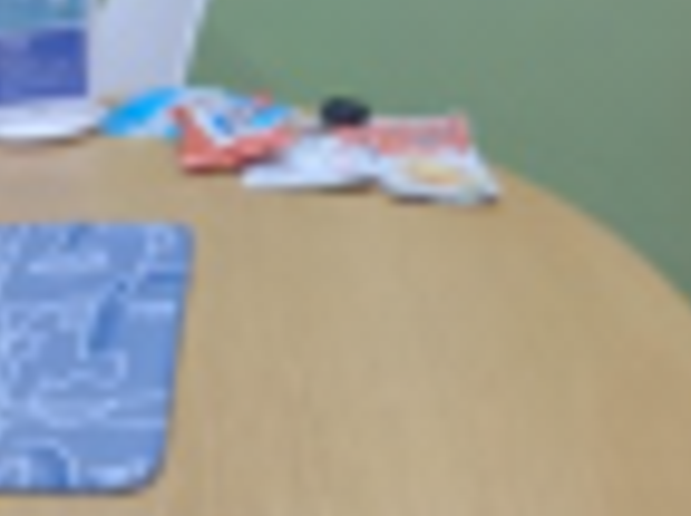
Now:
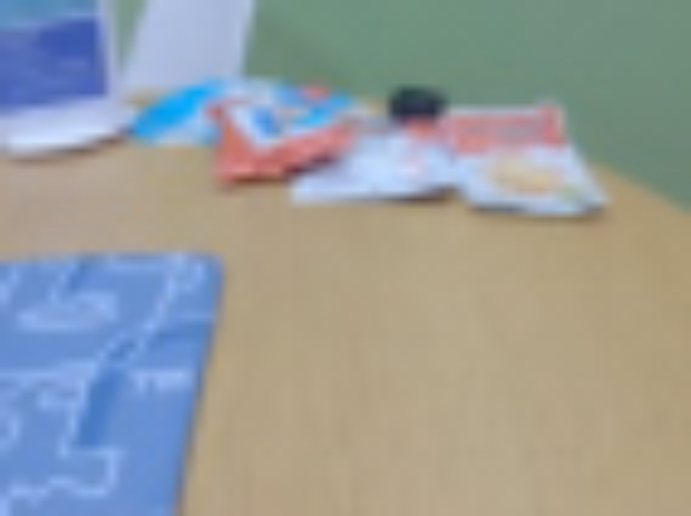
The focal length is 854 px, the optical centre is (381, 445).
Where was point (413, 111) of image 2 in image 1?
[341, 118]
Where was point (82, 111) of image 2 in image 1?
[63, 108]
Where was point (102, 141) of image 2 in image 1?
[81, 133]
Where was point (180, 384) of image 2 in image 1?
[166, 312]
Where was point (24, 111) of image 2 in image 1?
[11, 106]
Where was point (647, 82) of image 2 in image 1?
[554, 100]
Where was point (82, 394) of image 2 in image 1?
[90, 318]
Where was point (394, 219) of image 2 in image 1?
[327, 202]
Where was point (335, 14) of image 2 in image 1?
[269, 31]
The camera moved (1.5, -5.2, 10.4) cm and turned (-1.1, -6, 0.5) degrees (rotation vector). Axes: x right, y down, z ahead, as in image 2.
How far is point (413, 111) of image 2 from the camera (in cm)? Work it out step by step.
Same point in image 1: (341, 118)
Lens distortion: too large to triangulate
Depth by eye ≈ 58.9 cm
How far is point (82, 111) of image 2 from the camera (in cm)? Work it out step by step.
Same point in image 1: (63, 108)
Lens distortion: too large to triangulate
Depth by eye ≈ 54.3 cm
